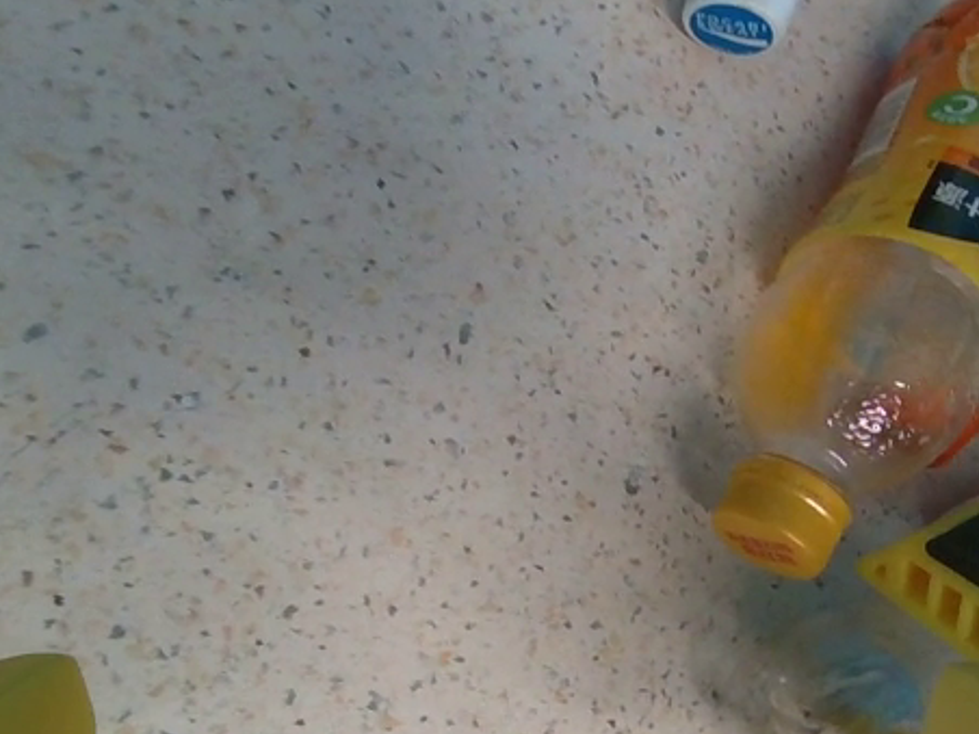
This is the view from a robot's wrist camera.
Would the orange-juice bottle located at x=876, y=330 be cut away before the middle if you cropped the photo bit by bit from its right side? yes
If a grasp were aimed at the exact centre of this view, on which side of the yellow cap located at x=780, y=514 would the gripper close, right or left? left
To push the orange-juice bottle located at x=876, y=330 toward the gripper, which side of it should your hand go on, right or left, as seen from the camera? right
If this photo were flipped upside down, would the orange-juice bottle located at x=876, y=330 appear below the yellow cap located at x=780, y=514? yes
